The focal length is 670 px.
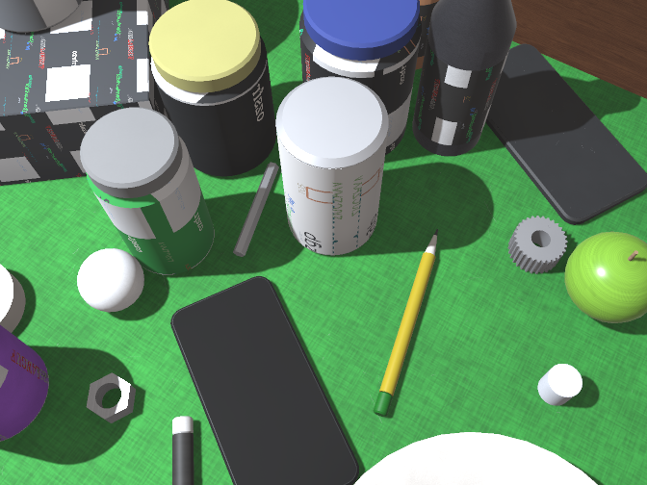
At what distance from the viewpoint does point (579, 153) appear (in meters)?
0.51

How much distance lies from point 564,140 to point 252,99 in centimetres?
24.4

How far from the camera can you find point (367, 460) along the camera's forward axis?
1.374 feet

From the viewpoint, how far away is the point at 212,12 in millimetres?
437

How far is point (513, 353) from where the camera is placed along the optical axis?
0.45m

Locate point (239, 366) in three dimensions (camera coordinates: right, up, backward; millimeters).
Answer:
(-55, -81, -439)

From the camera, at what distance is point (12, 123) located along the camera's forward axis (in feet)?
1.48

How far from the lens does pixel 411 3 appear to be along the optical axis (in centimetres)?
41.8

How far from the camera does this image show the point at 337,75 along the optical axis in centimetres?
42.6

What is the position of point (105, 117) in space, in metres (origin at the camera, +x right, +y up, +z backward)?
(-0.127, 0.072, -0.390)

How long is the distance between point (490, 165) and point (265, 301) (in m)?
0.20

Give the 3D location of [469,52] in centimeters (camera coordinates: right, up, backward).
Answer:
(9.1, 11.9, -41.7)

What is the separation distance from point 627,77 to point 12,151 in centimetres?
164.1

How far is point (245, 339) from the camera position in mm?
447

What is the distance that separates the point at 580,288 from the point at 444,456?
13.9cm

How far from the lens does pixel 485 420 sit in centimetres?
42.9

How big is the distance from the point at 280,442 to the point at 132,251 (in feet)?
0.53

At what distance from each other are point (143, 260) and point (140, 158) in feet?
0.33
